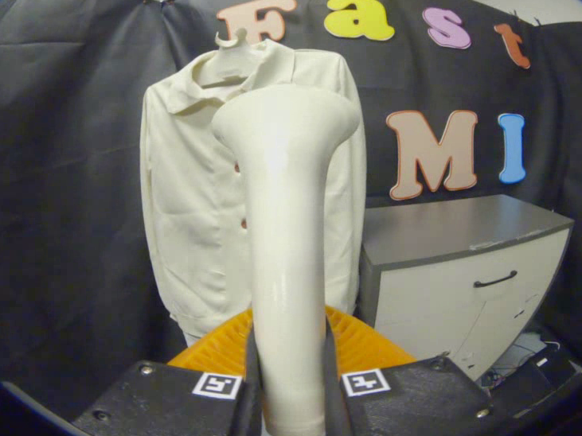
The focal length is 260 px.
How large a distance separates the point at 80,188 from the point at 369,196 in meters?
0.79

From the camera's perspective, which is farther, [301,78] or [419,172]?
[419,172]

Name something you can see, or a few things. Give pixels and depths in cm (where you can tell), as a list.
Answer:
- cream garment steamer (287, 224): 11.0 cm
- white hanger (228, 57)
- white cabinet (473, 280): 38.4 cm
- cream collared jacket (194, 200): 41.5 cm

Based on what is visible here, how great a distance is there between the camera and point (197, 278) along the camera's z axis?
454mm

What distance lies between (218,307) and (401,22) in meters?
1.06

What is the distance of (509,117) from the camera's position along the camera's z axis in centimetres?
62.9

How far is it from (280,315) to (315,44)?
83.5 centimetres

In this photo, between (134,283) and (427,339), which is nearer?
(427,339)

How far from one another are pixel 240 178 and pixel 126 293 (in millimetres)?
459

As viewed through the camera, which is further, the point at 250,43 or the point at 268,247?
the point at 250,43

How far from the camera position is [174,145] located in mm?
400

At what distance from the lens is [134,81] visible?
0.54m

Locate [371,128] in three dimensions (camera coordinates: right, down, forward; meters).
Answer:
(0.237, -0.300, 0.701)

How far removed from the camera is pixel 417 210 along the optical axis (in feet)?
2.07

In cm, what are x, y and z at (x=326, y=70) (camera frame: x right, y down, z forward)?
(5.9, -27.9, 36.3)

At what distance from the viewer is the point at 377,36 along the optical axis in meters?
0.59

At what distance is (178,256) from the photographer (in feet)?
1.47

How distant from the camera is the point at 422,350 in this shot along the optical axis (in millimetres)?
451
